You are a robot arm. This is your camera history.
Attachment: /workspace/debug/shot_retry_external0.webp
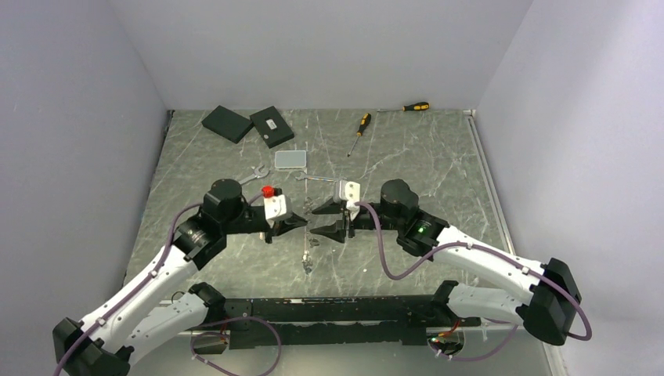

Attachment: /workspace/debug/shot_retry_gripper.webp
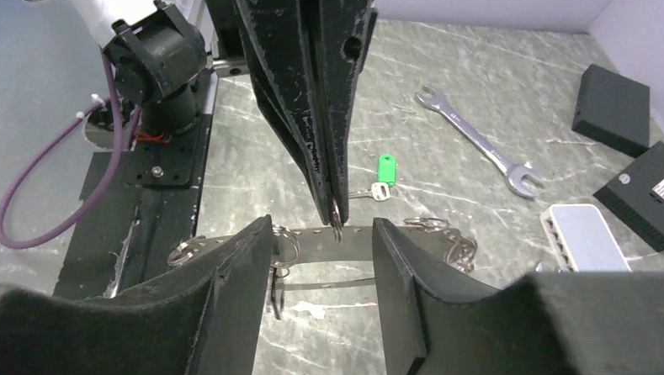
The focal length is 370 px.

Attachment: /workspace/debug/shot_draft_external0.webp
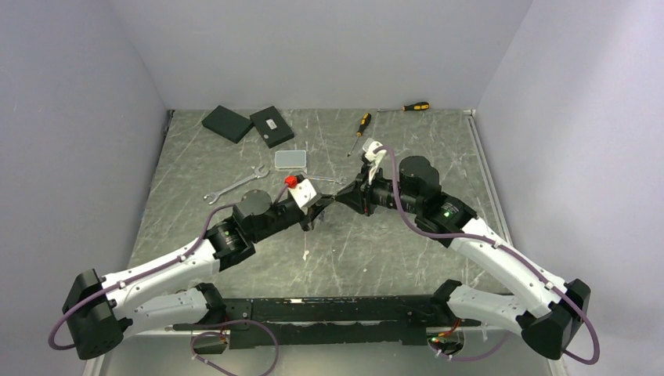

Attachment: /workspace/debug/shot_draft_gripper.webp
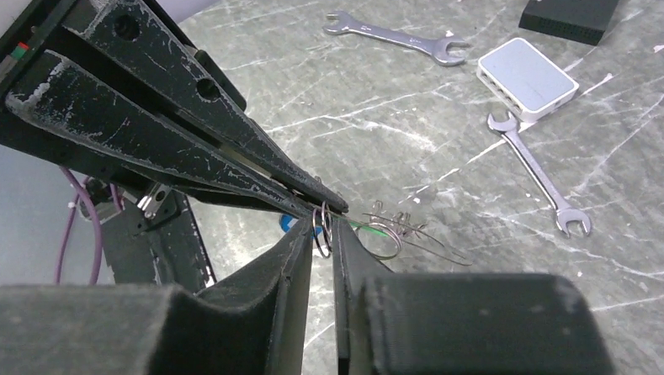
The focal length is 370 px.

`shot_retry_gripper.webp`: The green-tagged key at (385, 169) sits 465 millimeters from the camera.
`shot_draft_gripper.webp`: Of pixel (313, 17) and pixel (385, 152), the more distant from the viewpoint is pixel (313, 17).
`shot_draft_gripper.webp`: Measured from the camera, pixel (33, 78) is 106 millimeters away.
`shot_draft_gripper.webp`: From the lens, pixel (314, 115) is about 508 millimeters away.
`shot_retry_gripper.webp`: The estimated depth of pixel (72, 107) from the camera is 465 millimeters.
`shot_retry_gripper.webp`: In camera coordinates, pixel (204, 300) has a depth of 74 millimeters.
